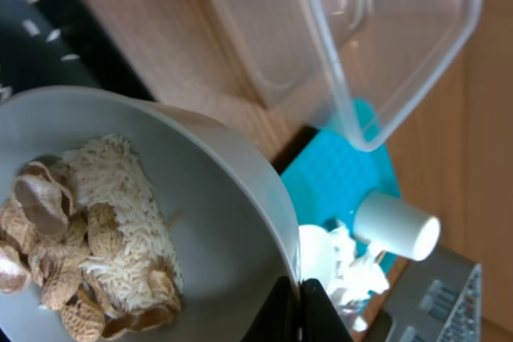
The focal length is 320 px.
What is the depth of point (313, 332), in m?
0.06
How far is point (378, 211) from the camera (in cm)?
39.6
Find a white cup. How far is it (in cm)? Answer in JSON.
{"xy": [394, 226], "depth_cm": 38.1}
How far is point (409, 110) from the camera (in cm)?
22.6
